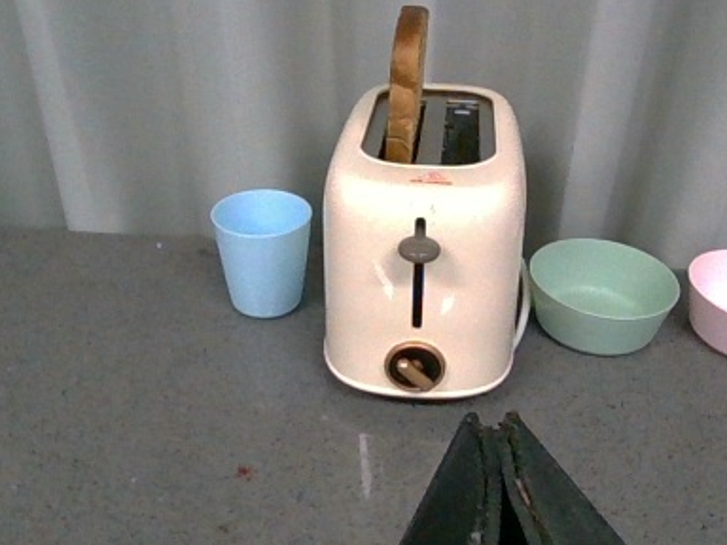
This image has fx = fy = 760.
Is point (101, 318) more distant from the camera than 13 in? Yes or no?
Yes.
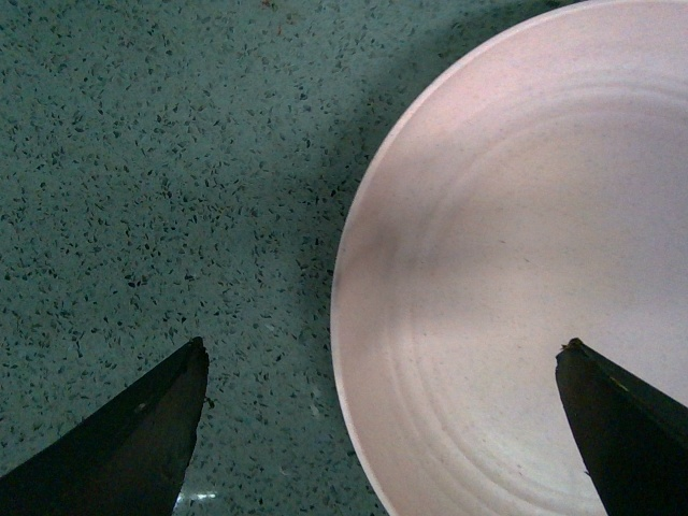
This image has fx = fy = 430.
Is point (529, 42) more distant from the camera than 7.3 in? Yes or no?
No.
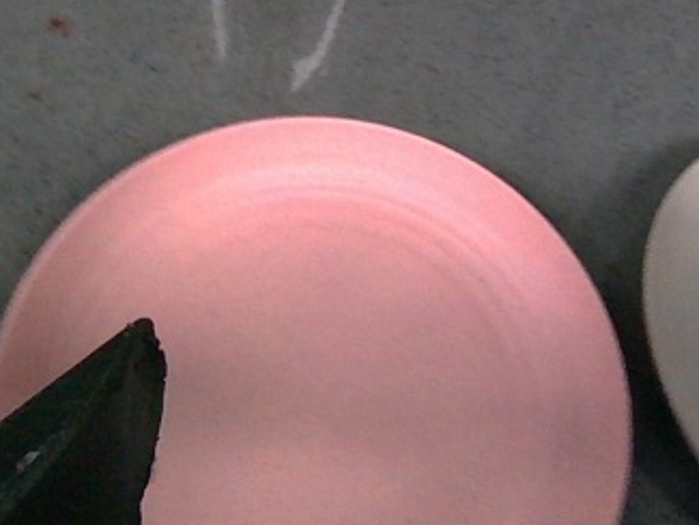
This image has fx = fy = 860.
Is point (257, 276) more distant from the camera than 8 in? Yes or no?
Yes.
